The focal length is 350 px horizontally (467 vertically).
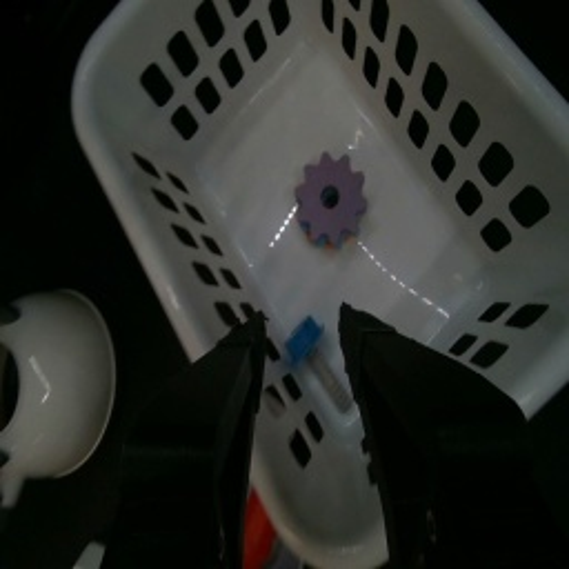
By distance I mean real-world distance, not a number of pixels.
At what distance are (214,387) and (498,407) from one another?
0.213 ft

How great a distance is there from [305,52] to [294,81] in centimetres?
2.3

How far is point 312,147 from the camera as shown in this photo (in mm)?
302

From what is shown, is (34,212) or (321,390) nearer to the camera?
(321,390)

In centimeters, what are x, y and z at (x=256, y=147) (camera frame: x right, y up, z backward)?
(-2.7, 9.1, -31.3)

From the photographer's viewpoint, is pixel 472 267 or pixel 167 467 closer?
pixel 167 467

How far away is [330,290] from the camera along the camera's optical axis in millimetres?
282

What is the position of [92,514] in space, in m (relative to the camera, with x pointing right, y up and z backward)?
(-0.168, -0.150, -0.298)

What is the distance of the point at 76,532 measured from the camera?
29.9cm

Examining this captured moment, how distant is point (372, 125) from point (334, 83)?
1.79 inches

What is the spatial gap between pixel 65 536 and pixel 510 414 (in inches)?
14.19

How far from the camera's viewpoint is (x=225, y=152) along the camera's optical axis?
12.55 inches

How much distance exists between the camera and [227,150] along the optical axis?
31.8 cm

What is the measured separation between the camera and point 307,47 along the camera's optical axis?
1.036ft

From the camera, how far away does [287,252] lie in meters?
0.294

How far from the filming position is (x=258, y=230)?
0.302m

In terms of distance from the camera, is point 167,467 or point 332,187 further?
point 332,187
